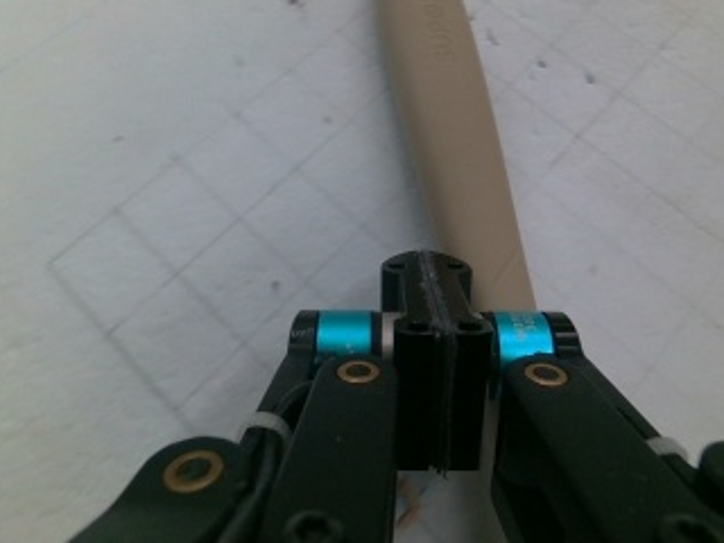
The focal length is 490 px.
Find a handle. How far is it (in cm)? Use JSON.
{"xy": [460, 145], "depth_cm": 9.8}
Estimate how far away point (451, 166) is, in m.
0.096
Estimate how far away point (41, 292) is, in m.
0.114
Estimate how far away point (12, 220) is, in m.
0.120
